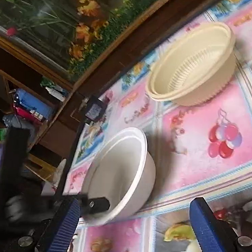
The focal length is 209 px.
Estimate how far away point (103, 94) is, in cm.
61.1
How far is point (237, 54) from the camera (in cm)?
23.8
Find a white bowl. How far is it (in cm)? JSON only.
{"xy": [124, 169], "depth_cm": 28.4}
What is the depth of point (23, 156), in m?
0.182
